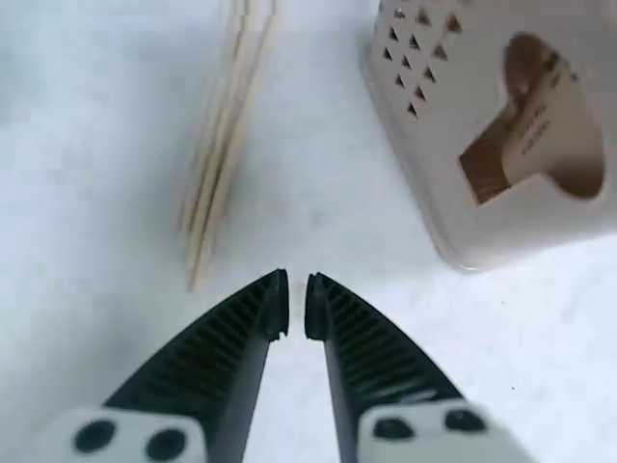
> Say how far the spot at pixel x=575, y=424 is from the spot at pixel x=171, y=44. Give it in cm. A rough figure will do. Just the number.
28
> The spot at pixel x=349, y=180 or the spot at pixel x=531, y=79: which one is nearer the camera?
spot at pixel x=531, y=79
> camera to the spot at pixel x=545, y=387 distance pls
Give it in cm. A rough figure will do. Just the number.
21
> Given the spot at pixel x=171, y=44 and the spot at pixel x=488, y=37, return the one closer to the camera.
spot at pixel x=488, y=37
